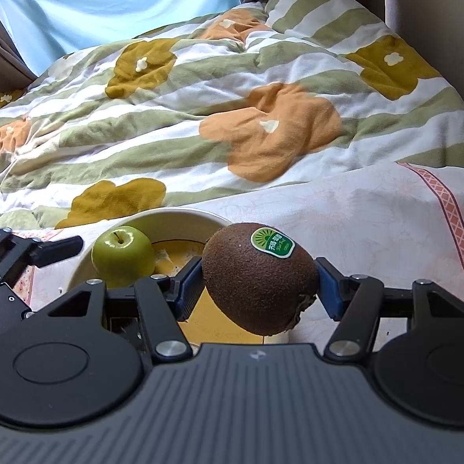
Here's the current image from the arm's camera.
Operator: To centre the apple, which direction would be counterproductive to pan, left or right? Answer in JSON.
Robot: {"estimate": "right"}
Operator: Which side of the apple do I nudge, right or left, so it ends up closer to the middle of the image? Answer in JSON.
Robot: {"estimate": "left"}
